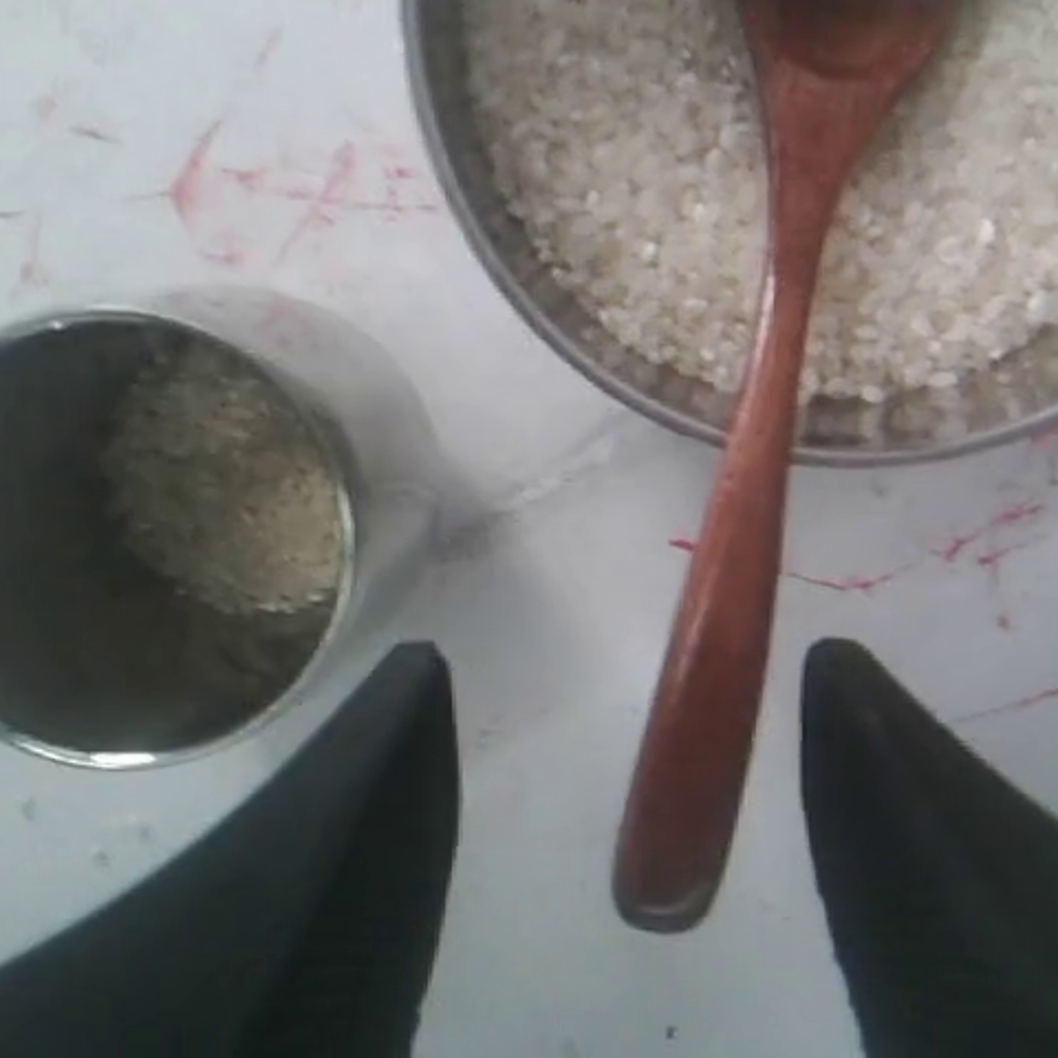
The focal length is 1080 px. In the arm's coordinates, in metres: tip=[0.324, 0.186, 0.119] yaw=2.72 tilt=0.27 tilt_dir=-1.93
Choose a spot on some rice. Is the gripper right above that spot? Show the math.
Rice: at (642, 199)
Going straight down, the gripper lands at: (613, 584)
Offset right in the picture ~ 0.003 m
Offset up in the picture ~ 0.072 m
Picture right, in the arm's axes = (cos(yaw), sin(yaw)) = (cos(2.72), sin(2.72)) = (-0.912, 0.409)
Picture up, in the arm's axes = (-sin(yaw), cos(yaw)) = (-0.409, -0.912)
Move = offset right * picture right + offset up * picture up = 0.003 * (-0.912, 0.409) + 0.072 * (-0.409, -0.912) = (-0.032, -0.064) m
Target = tip + move = (0.324, 0.186) + (-0.032, -0.064) = (0.292, 0.122) m
Distance to move = sqrt((-0.032)**2 + (-0.064)**2) = 0.072 m
Lined up (within 0.02 m)? 0.072 >= 0.02, so no
